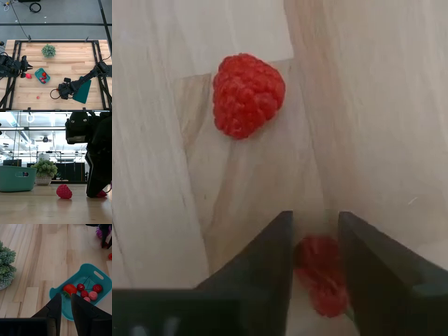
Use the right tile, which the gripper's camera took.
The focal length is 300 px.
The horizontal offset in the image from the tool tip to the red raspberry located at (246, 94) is 2.4 centimeters left.
